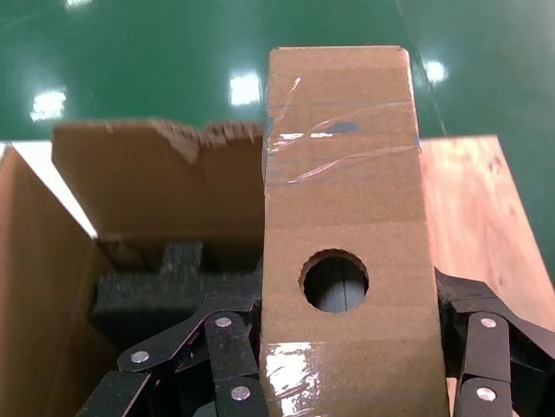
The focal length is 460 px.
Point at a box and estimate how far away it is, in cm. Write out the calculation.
Location: (341, 199)
Edge pixels: (265, 259), (430, 257)
Size in the image = √((430 - 265)² + (259 - 257)²) = 165 px
Real size ≈ 4.8 cm
Distance from the camera = focal length · real size / size in the image = 460 · 4.8 / 165 = 13.4 cm
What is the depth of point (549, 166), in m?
1.54
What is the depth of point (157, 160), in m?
0.39
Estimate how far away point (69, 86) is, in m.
1.52
